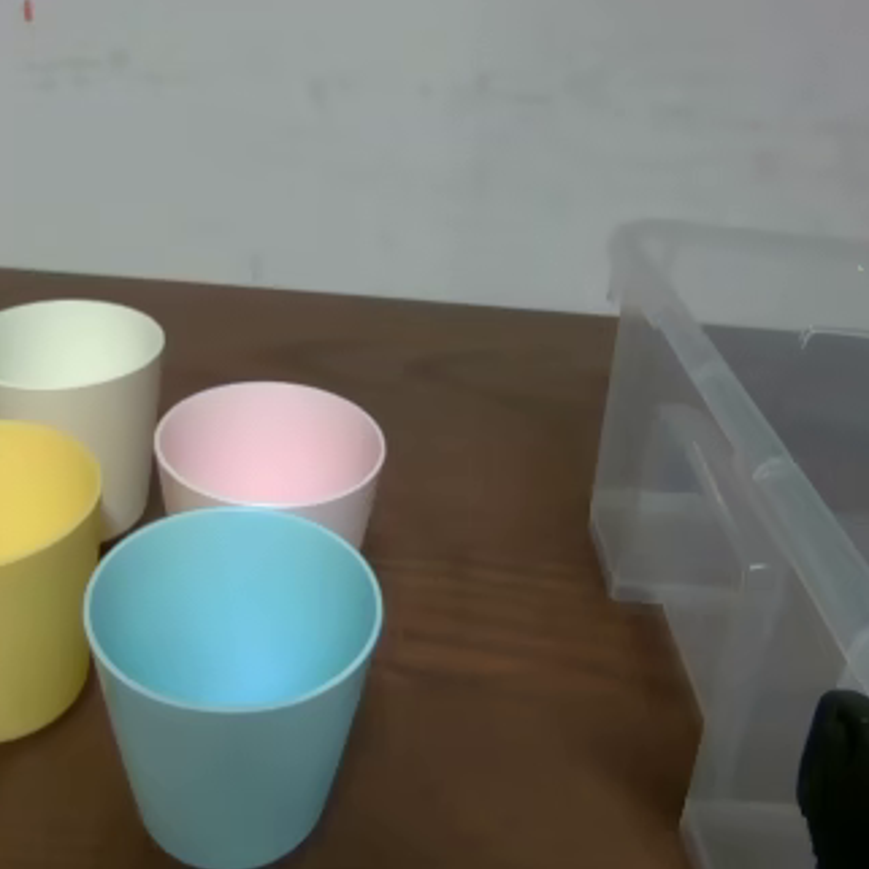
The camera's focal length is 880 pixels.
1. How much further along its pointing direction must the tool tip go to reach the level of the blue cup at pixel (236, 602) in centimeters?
15.5 cm
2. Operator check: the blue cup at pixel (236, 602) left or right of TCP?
left
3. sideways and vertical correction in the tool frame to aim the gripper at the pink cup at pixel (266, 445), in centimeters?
left: 4.2 cm, down: 9.4 cm
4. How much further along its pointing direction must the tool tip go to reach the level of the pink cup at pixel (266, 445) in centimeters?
25.7 cm
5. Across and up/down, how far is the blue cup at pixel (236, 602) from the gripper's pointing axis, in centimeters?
left: 4.1 cm, down: 9.8 cm
